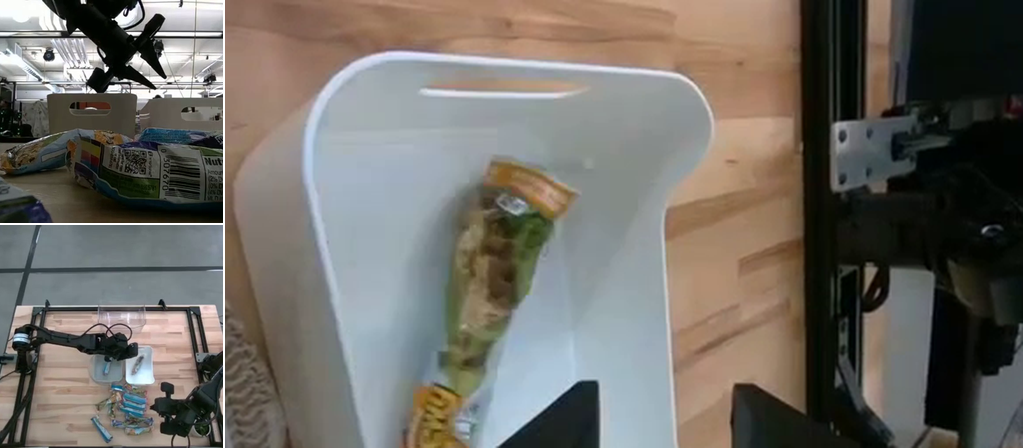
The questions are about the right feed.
(1) How far ahead, along the approach direction, is the white bin at (645, 287) from the gripper fingers? No need to be exact. Don't use digits.
Solution: one hundred twenty-four millimetres
